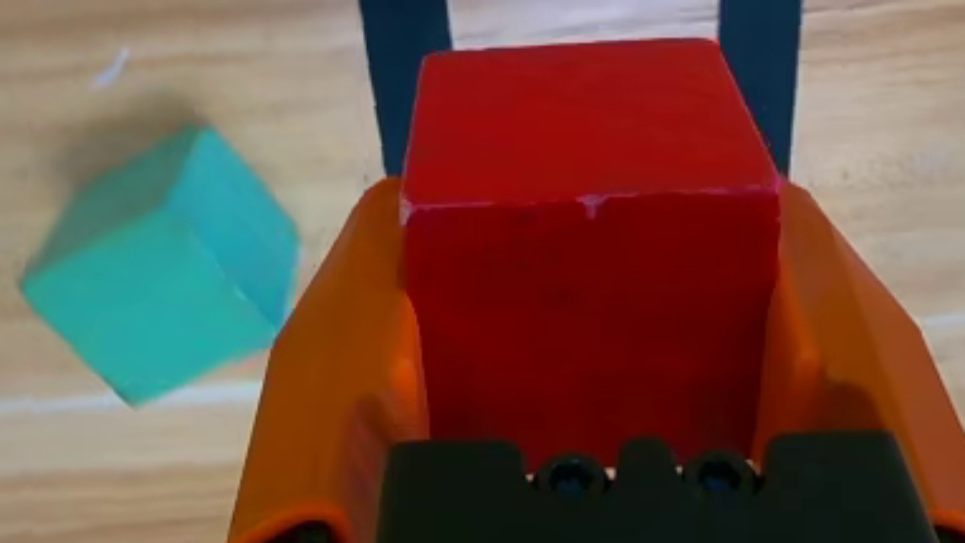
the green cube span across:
55 millimeters
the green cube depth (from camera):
208 millimeters
